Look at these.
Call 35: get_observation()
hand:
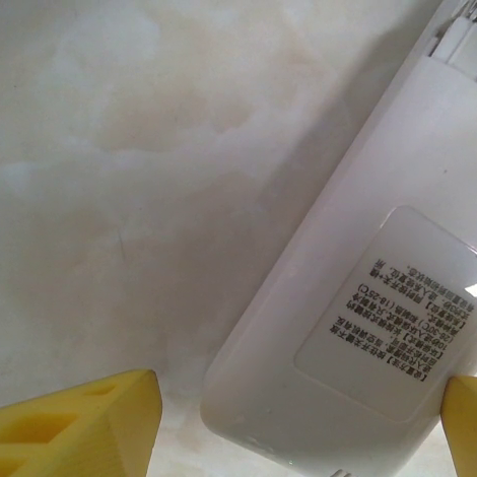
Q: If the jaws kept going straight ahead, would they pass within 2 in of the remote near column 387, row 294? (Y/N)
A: Y
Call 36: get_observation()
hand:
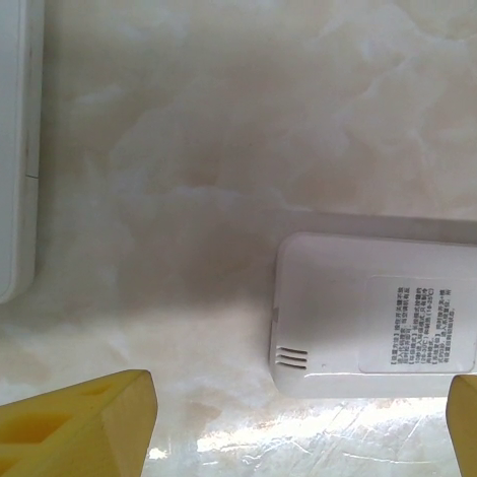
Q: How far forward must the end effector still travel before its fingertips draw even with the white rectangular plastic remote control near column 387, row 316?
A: Ignoring sideways offset, the white rectangular plastic remote control near column 387, row 316 is ahead of the fingertips along the gripper's pointing direction by 1.4 in.
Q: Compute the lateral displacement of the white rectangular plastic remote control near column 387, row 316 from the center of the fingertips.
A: Compared with the fingertips, the white rectangular plastic remote control near column 387, row 316 sits off to the side by 1.1 in right.
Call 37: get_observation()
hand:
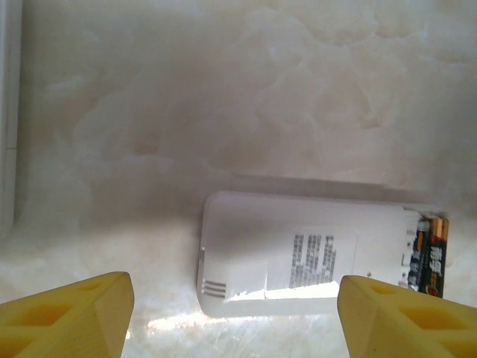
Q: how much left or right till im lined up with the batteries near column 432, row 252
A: The left/right gap between the gripper fingers and the batteries near column 432, row 252 measures 3.9 in right.
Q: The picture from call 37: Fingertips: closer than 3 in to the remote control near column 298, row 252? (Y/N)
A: Y
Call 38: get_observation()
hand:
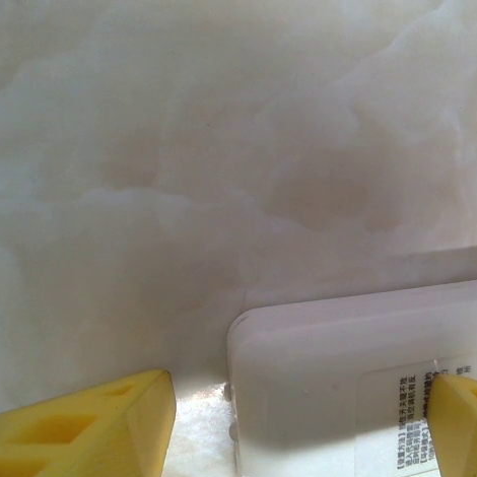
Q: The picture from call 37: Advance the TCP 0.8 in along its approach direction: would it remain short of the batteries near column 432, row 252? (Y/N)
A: Y
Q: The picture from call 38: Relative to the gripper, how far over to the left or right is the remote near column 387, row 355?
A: Centering the tool tip on the remote near column 387, row 355 calls for a sideways translation of 0.7 in right.
